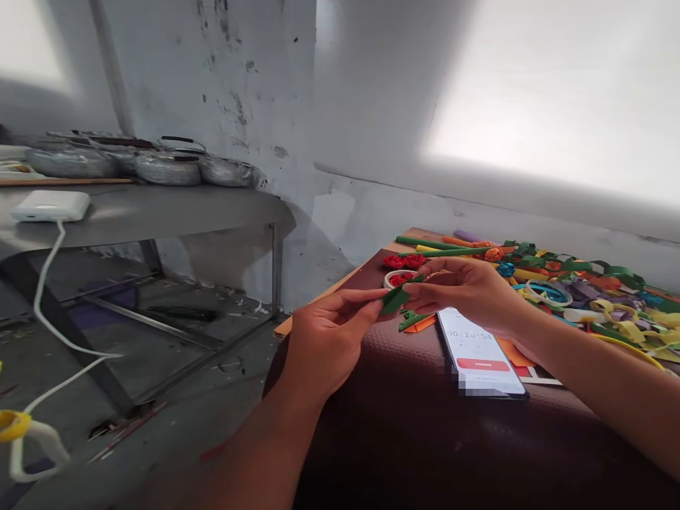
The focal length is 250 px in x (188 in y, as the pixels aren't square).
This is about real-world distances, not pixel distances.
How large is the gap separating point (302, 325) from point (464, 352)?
0.621 feet

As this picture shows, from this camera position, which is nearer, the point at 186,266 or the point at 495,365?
the point at 495,365

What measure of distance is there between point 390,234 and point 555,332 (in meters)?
0.69

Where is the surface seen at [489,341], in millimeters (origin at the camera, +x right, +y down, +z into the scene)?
(189, 148, 276)

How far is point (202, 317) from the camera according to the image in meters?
1.38

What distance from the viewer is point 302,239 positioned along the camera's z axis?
106.5 centimetres

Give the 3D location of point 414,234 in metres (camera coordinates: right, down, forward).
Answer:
(0.219, -0.079, 0.693)

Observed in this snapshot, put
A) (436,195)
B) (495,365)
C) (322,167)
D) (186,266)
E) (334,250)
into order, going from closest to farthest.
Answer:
(495,365) < (436,195) < (322,167) < (334,250) < (186,266)

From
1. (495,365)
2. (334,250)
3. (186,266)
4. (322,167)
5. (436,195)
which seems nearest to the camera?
(495,365)

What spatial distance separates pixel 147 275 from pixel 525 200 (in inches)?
78.32

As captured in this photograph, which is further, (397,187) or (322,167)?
(322,167)

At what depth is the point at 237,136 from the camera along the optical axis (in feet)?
3.18

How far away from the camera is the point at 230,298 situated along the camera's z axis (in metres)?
1.53

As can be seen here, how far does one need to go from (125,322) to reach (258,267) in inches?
24.73

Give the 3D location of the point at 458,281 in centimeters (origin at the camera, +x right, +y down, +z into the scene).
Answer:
(12.6, 3.7, 24.2)

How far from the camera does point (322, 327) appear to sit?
0.732 feet

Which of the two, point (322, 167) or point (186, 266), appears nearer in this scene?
point (322, 167)

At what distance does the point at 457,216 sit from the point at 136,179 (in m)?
0.92

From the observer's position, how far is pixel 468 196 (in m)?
0.66

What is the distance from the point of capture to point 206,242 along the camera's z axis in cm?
138.3

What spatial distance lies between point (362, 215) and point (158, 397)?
1.08m

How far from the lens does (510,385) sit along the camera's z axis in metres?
0.21

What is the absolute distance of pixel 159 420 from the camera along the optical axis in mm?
955
